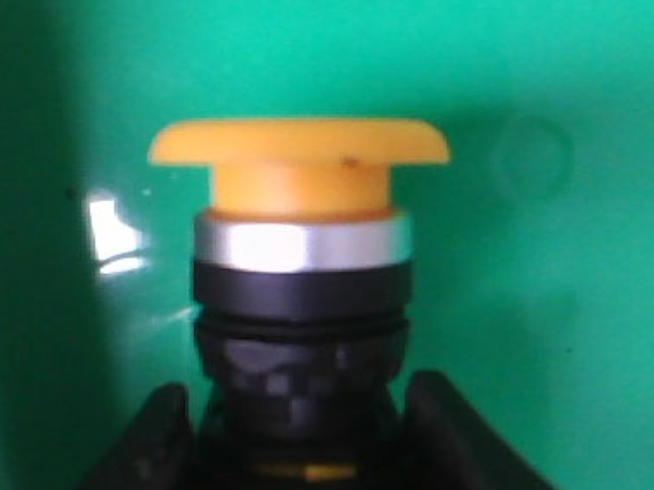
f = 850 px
Operator: what is distance of the point at <602, 451> to the camera
Robot: 6.9 inches or so.
Operator: the camera and the point at <544, 406> more than 10 inches apart? (Y/N)
Robot: N
Operator: What's the z-distance of the point at <519, 201> from the camera?
Robot: I'd say 6.7 inches.
